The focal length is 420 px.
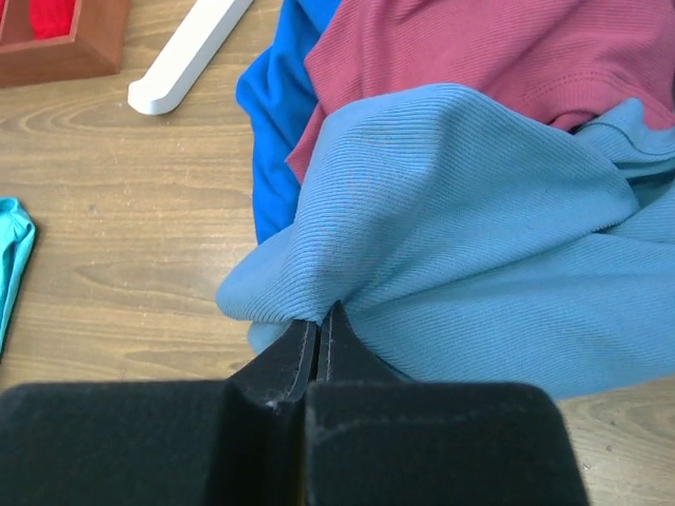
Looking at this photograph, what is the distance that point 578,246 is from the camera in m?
0.185

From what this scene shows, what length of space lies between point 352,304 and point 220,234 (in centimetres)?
21.7

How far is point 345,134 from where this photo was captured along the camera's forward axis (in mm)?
139

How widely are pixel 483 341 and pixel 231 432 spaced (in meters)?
0.136

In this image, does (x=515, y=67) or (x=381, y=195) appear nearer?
(x=381, y=195)

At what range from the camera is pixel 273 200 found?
0.252m

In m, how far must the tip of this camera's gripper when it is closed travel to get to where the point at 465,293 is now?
0.058

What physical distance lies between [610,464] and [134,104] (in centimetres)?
43.0

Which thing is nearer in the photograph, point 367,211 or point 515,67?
point 367,211

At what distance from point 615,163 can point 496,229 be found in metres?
0.080

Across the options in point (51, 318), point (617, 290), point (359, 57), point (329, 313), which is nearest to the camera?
point (329, 313)

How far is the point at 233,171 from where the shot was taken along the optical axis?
1.117 ft

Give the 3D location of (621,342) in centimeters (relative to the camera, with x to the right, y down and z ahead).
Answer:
(11.5, 3.6, 16.8)

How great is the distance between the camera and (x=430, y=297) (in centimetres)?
16.1

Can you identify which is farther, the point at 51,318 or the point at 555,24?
the point at 51,318

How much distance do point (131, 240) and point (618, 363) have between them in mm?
356

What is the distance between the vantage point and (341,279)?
0.129 m

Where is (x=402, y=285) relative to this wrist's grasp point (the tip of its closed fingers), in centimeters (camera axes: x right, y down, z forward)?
(2.9, -0.9, 0.3)

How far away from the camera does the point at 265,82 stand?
0.246 metres

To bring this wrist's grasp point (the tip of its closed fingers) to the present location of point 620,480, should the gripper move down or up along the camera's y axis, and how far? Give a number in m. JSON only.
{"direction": "down", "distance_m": 0.112}

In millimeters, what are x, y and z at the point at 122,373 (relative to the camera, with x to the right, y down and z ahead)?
(-180, 98, 339)

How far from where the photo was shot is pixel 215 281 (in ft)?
1.080

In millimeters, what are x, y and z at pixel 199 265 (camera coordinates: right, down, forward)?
(-114, 8, 335)

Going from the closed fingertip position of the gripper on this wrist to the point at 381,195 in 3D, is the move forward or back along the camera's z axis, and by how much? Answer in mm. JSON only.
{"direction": "back", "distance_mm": 19}

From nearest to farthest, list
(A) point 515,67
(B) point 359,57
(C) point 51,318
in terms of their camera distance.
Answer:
(A) point 515,67 → (B) point 359,57 → (C) point 51,318

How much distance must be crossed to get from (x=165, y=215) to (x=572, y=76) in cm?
30.8

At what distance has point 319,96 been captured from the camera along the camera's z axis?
24.6 cm
